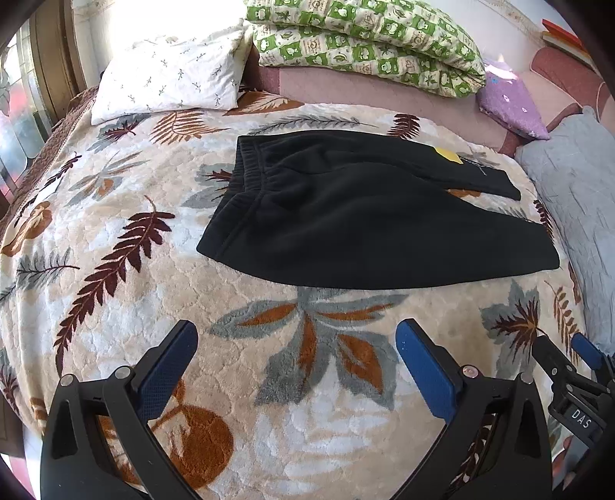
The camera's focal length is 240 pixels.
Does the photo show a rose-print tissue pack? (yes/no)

No.

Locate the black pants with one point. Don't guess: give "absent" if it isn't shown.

(346, 215)

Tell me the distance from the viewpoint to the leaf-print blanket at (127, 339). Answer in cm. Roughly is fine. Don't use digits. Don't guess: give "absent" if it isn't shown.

Fifteen centimetres.

